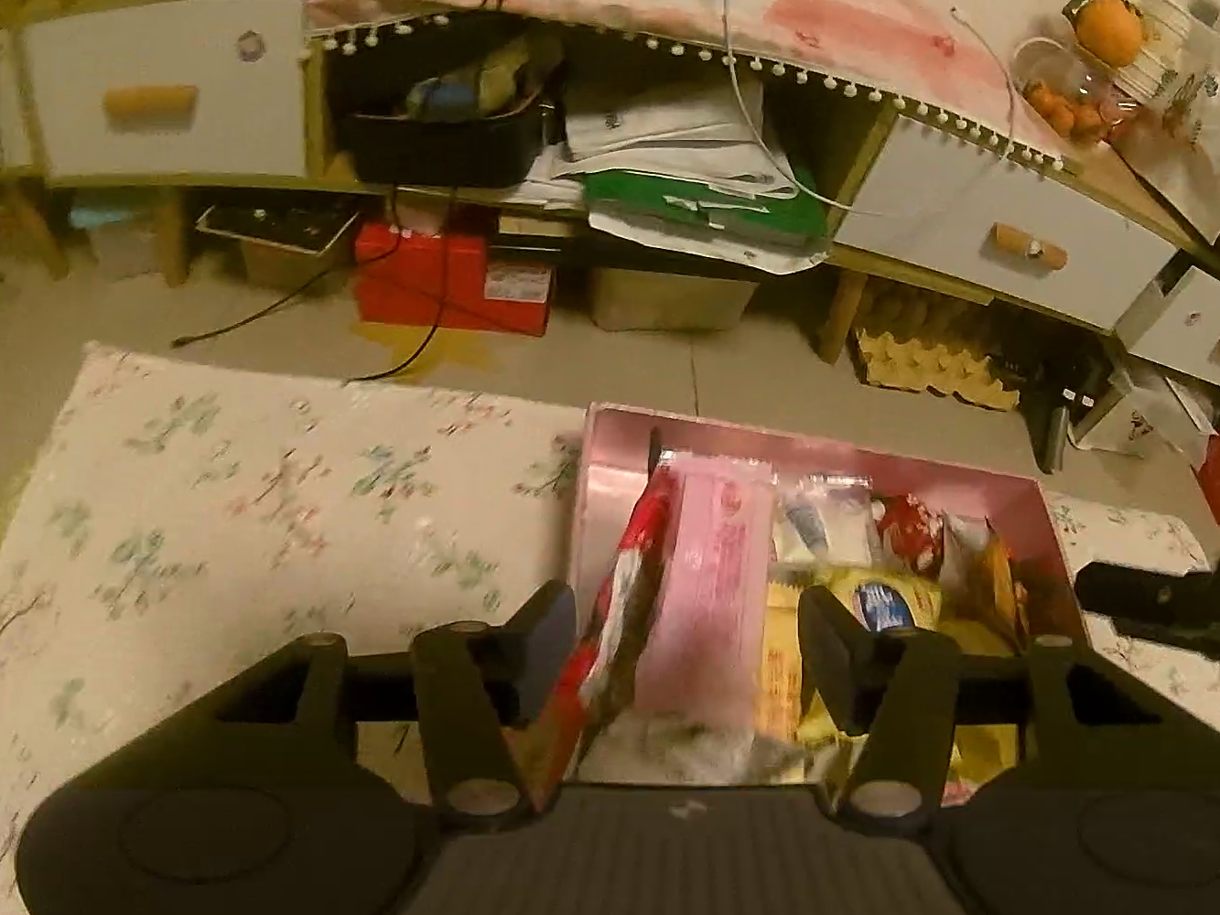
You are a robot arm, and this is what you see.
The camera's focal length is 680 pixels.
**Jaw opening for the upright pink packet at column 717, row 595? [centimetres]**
about 3.6 centimetres

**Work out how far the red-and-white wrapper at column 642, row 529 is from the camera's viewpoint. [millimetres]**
about 245 millimetres

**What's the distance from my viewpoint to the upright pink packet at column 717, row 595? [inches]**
about 8.7 inches

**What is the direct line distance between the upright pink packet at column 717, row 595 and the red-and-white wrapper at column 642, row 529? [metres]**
about 0.040 metres

